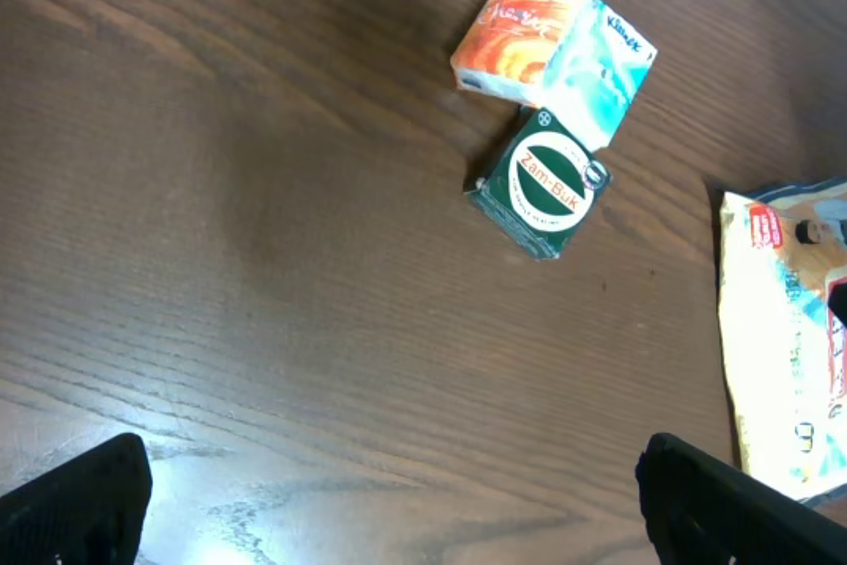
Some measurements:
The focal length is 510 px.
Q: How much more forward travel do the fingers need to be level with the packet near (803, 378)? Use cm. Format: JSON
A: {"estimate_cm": 21.7}
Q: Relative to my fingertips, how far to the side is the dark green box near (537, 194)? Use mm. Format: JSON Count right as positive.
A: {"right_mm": 83}
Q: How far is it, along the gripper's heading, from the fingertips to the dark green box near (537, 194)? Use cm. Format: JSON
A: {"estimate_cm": 20.7}
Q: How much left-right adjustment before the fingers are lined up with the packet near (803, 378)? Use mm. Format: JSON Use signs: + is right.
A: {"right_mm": 288}
